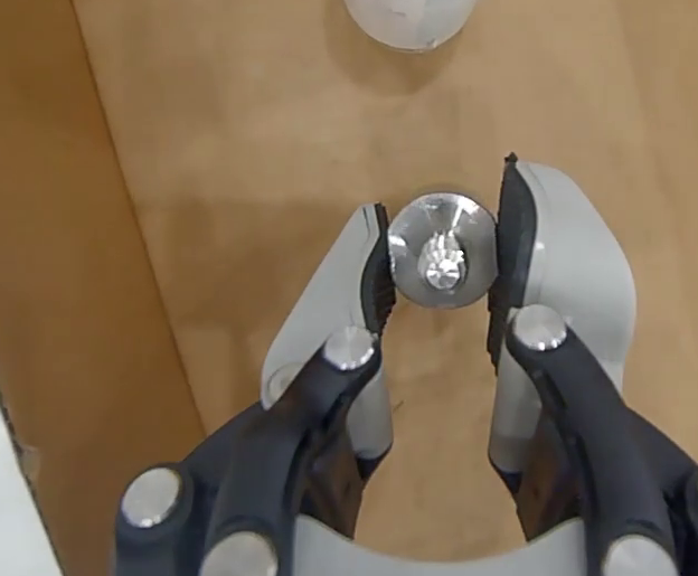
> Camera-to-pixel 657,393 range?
6.3 inches
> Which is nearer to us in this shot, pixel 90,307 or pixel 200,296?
Pixel 90,307
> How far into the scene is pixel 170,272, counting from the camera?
6.7 inches
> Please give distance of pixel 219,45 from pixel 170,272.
2.6 inches
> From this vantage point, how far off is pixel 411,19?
4.8 inches
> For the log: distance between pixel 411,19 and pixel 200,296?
3.9 inches
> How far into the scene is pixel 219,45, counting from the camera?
6.2 inches
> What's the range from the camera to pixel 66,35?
6.1 inches
